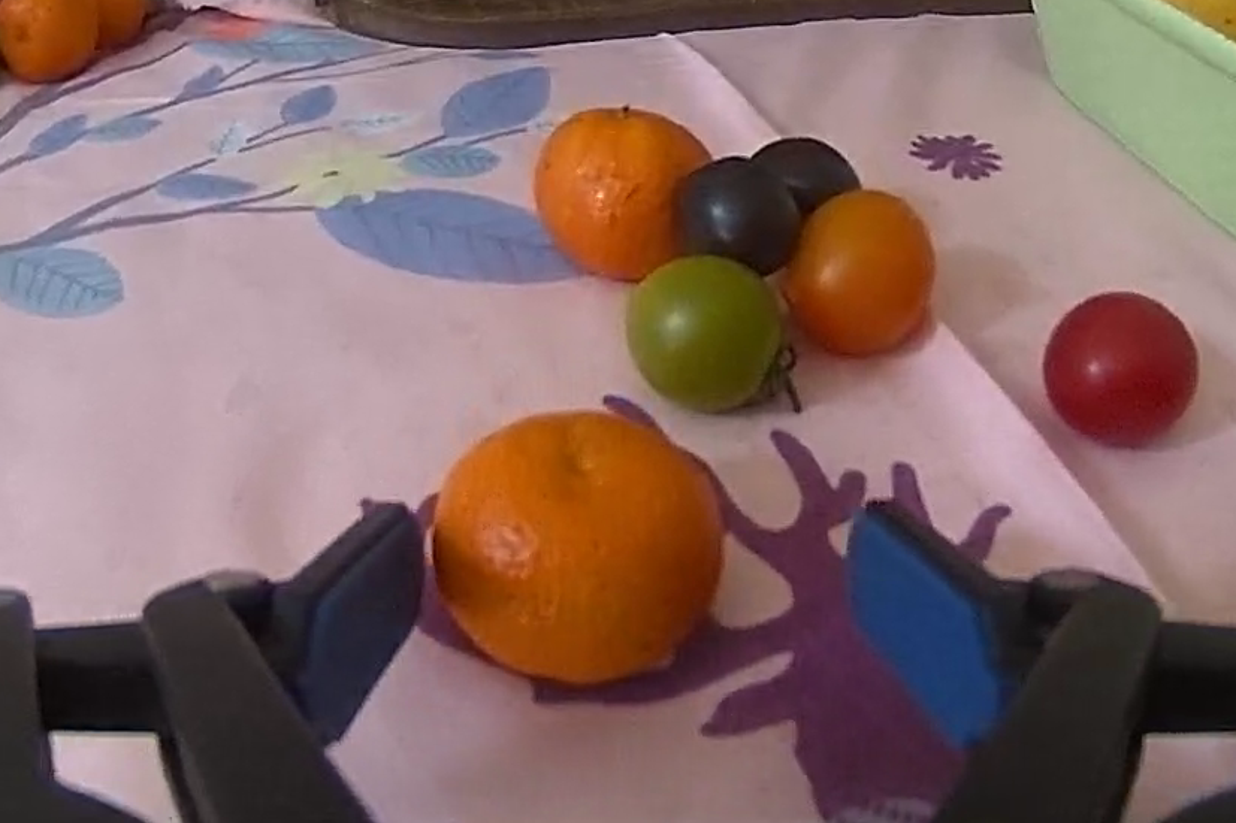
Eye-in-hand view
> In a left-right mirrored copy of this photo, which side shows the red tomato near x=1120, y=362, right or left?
left
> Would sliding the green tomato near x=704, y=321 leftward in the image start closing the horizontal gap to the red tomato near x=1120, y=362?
no
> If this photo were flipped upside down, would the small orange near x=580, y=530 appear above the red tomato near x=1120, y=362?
yes
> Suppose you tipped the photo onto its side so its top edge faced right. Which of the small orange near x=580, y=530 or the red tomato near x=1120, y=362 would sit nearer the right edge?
the red tomato
